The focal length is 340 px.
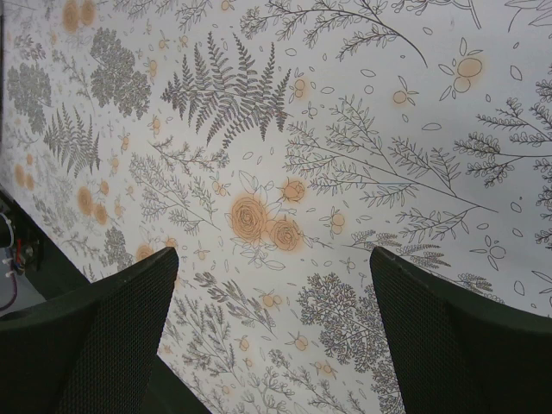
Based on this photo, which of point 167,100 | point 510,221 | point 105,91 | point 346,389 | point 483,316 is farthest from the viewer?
point 105,91

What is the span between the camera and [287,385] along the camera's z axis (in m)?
0.315

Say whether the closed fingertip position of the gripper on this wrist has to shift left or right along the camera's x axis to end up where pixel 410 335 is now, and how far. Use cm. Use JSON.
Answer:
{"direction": "right", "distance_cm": 4.3}

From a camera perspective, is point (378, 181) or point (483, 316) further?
point (378, 181)

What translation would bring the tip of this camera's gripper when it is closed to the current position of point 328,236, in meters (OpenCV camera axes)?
(0.043, 0.001, 0.121)

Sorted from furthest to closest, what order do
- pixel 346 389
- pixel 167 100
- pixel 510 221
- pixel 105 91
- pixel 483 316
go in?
1. pixel 105 91
2. pixel 167 100
3. pixel 346 389
4. pixel 510 221
5. pixel 483 316

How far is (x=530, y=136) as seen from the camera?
190 mm

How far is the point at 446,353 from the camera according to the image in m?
0.083

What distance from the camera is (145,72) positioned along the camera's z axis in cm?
36.3

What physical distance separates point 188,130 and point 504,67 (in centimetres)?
26.4

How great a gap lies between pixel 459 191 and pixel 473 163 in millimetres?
19

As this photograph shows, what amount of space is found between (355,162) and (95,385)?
21.0cm

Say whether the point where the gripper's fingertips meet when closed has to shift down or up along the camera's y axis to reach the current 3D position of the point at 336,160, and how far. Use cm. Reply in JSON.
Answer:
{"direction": "up", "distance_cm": 5.7}

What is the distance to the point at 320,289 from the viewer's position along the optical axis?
11.04 inches

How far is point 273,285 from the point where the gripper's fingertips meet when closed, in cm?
16.5

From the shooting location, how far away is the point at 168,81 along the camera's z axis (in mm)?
345

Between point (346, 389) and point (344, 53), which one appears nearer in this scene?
point (344, 53)

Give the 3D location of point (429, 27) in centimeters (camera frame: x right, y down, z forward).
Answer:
(9.6, -11.5, 21.0)

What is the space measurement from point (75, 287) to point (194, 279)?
0.279 m

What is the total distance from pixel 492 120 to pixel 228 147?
0.206 metres

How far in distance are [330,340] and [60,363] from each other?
0.243 metres

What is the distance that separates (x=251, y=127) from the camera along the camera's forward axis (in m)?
0.296

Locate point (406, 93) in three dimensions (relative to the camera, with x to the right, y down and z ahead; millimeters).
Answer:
(86, -77, 223)

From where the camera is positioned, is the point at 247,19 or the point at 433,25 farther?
the point at 247,19

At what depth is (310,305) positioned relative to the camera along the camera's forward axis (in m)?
0.288

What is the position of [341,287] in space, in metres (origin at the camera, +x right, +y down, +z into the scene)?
(0.052, 0.061, 0.270)

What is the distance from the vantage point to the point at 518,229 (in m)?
0.199
